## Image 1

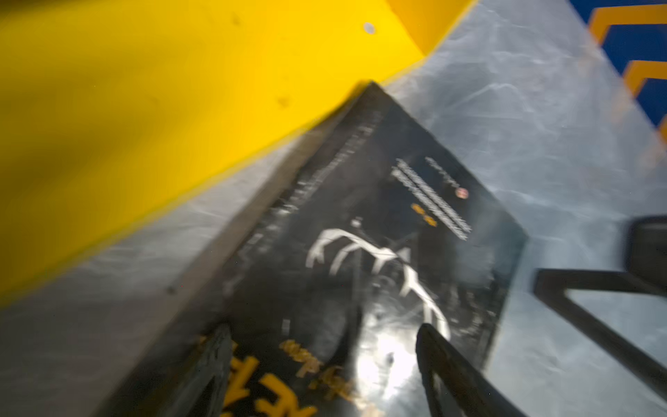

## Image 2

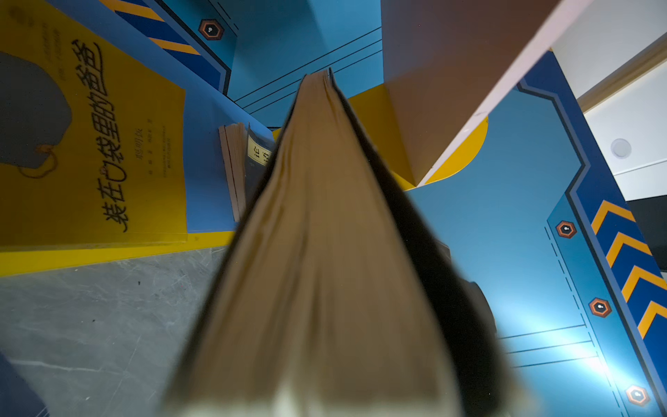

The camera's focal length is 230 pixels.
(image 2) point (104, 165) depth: 16.1 centimetres
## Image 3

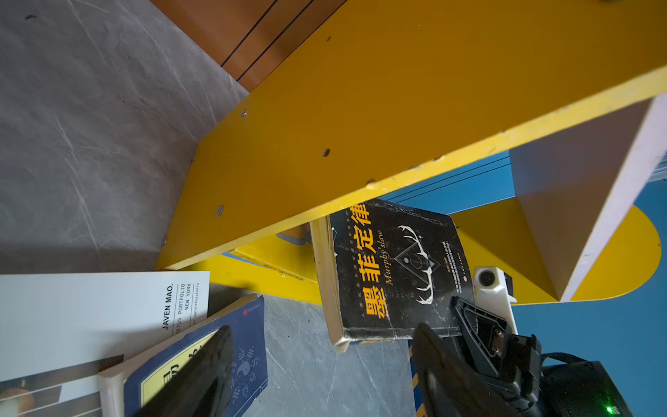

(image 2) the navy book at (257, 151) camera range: 36.4 centimetres
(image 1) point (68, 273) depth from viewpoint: 9.9 centimetres
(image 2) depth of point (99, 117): 16.4 centimetres
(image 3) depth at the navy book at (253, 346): 33.4 centimetres
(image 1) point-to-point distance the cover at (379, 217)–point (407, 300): 4.4 centimetres
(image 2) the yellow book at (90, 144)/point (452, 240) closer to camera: the yellow book at (90, 144)
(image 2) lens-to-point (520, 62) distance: 9.3 centimetres
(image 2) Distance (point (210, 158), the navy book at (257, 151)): 8.2 centimetres
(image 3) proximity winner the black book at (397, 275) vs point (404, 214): the black book at (397, 275)
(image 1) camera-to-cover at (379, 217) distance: 13.0 centimetres
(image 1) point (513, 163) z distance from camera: 19.9 centimetres
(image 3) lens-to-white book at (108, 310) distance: 22.1 centimetres
